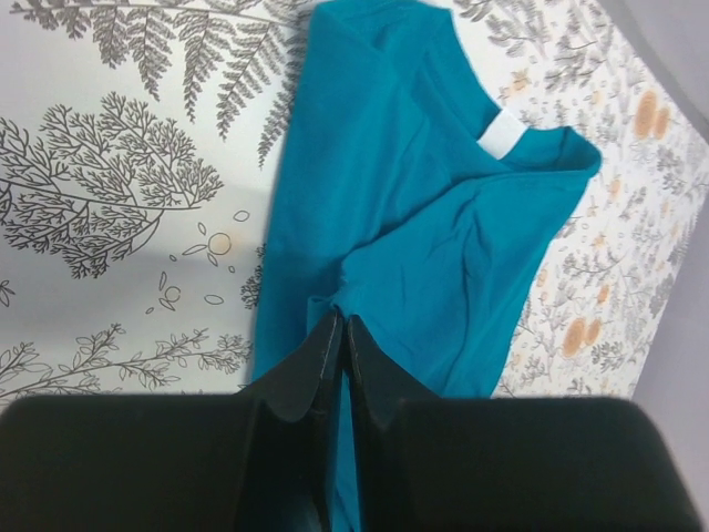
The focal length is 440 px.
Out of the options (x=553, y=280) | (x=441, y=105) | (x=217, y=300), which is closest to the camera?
(x=217, y=300)

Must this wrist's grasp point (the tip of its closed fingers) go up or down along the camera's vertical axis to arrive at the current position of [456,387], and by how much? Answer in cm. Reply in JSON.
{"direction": "down", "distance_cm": 5.5}

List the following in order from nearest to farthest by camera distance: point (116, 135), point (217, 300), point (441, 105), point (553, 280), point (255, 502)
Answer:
point (255, 502) < point (116, 135) < point (217, 300) < point (441, 105) < point (553, 280)

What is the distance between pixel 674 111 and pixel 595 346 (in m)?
0.235

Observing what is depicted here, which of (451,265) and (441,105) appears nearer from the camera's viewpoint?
(441,105)

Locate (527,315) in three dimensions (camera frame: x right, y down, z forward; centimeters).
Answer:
(14.1, 3.5, 33.4)

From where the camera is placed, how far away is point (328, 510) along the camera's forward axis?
0.071m

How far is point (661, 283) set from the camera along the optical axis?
1.695ft

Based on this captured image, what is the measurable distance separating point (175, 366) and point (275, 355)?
0.135 feet

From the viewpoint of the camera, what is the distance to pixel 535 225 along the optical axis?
0.271 m

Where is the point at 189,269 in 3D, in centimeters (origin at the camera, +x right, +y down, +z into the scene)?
(-5.9, 0.0, 16.4)

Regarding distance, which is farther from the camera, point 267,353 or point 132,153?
point 267,353

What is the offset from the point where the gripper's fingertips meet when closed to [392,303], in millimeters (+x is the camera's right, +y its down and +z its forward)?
(25, -1, 74)

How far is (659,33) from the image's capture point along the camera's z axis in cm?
34.3

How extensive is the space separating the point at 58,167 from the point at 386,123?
0.121 meters

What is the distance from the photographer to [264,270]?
179 mm

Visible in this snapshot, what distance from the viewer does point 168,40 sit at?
0.456 feet

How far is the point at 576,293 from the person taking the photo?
1.238 ft

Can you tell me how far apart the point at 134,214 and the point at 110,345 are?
4.8 centimetres

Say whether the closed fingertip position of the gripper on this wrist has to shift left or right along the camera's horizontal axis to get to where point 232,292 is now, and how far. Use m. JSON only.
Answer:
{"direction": "left", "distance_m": 0.045}

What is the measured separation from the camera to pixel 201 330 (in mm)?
173

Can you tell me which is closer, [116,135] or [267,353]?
[116,135]

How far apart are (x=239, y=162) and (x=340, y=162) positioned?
0.039m

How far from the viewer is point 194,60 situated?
0.476 ft

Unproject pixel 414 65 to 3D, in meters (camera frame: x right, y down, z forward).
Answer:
(0.031, -0.090, 0.191)

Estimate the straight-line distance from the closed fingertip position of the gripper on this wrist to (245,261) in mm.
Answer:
53

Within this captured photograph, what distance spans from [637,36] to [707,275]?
0.371m
